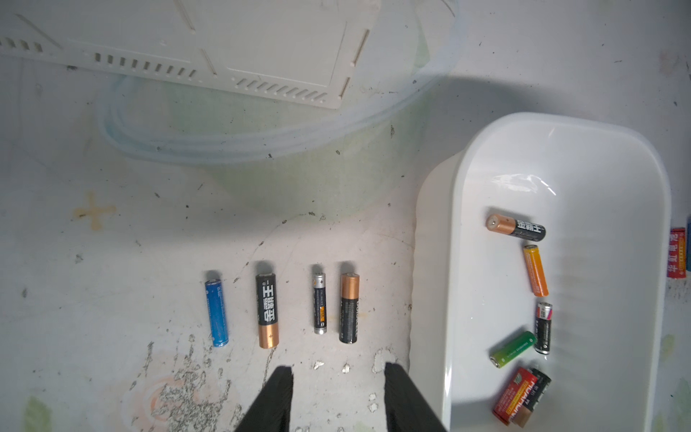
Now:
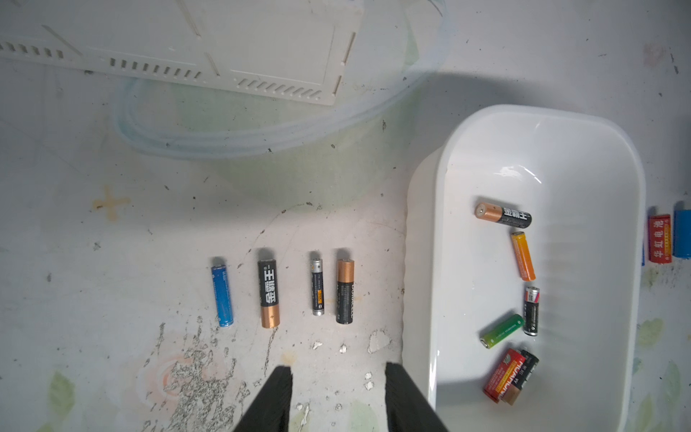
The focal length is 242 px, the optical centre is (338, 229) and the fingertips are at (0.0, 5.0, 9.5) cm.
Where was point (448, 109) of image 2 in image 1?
[460, 115]
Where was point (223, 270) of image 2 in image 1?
[218, 285]
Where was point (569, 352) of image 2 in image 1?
[584, 374]
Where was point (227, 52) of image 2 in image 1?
[224, 48]
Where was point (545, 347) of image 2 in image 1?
[557, 366]
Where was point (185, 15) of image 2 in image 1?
[178, 7]
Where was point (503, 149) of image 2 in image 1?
[519, 159]
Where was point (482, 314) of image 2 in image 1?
[492, 331]
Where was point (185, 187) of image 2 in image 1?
[177, 195]
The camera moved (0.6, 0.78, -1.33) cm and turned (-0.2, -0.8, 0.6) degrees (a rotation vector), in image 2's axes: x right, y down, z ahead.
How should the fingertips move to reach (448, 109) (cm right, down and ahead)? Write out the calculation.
Match in image 1: (460, 115)
Lens distortion: small
With the camera's turn undone = (460, 115) rotated by (0.2, 0.8, -0.6) degrees = (463, 112)
Shift in x = 463 - 448 = 15 px
Pixels from centre = 463 - 338 = 125 px
Depth = (focal length * move right - pixels from centre * move ahead) / shift = (242 * 0.6 - 125 * (-1.33)) / 15 = (145.2 - (-166.25)) / 15 = 311.45 / 15 = 20.8 cm
Right of the camera: about 9.4 cm
Down from the camera: about -9.6 cm
From the fingertips = (right, down, depth) - fingertips = (9.4, -9.6, 20.8) - (0.0, 5.0, 9.5) = (9.4, -14.6, 11.3) cm
Would the fingertips close on that exact spot? no
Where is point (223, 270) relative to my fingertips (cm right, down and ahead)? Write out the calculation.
Match in image 1: (218, 285)
Lens distortion: small
With the camera's turn undone = (218, 285) rotated by (0.2, 0.8, -0.6) degrees = (223, 285)
Shift in y = 285 - 270 = 15 px
Pixels from centre = 285 - 229 = 56 px
Depth = (focal length * move down - pixels from centre * move ahead) / shift = (242 * 0.78 - 56 * (-1.33)) / 15 = (188.76 - (-74.48)) / 15 = 263.24 / 15 = 17.5 cm
Right of the camera: about -8.4 cm
Down from the camera: about 2.8 cm
From the fingertips = (right, down, depth) - fingertips = (-8.4, 2.8, 17.5) - (0.0, 5.0, 9.5) = (-8.4, -2.2, 8.0) cm
Would the fingertips close on that exact spot? no
